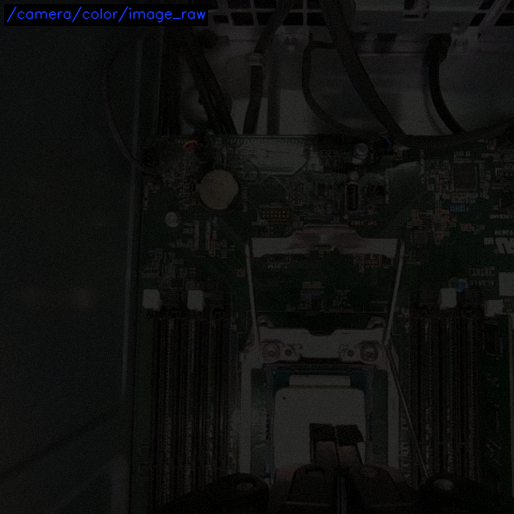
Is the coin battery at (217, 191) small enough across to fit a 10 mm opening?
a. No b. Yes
a
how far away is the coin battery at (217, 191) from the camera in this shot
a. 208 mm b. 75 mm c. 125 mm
a
